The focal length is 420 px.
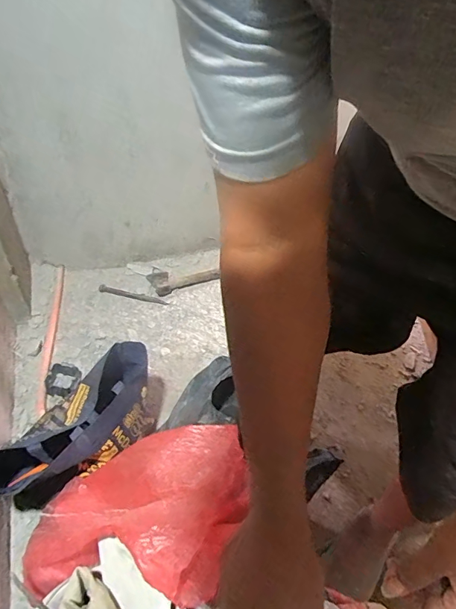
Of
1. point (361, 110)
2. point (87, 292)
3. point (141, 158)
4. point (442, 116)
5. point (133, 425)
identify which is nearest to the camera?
point (442, 116)

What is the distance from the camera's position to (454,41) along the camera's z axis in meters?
0.182

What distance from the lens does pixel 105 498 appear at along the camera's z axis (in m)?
0.668

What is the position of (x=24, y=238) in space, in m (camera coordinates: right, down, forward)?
(-0.579, -0.187, 1.207)

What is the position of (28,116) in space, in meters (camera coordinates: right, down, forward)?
(-0.438, -0.413, 0.933)

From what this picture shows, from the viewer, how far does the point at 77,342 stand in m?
1.163

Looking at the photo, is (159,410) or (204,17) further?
(159,410)

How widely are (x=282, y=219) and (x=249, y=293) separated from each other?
6.5cm

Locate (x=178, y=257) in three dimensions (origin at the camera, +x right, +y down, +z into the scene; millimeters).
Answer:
(-169, -161, 1448)

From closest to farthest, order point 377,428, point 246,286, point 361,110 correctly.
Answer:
point 361,110, point 246,286, point 377,428

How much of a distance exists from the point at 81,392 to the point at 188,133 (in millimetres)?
745

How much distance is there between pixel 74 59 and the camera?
90.3 centimetres

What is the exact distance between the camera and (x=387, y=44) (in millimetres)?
198

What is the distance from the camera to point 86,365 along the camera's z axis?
1.119 metres

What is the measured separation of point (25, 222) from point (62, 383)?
47.5 centimetres

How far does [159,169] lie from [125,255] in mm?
330

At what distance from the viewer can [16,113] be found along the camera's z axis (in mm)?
905

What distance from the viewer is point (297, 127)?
26.1 cm

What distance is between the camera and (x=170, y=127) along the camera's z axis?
44.69 inches

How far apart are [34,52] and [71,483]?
2.721ft

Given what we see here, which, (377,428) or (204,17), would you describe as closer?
(204,17)

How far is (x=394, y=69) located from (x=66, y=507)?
765 millimetres

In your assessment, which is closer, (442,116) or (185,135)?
(442,116)
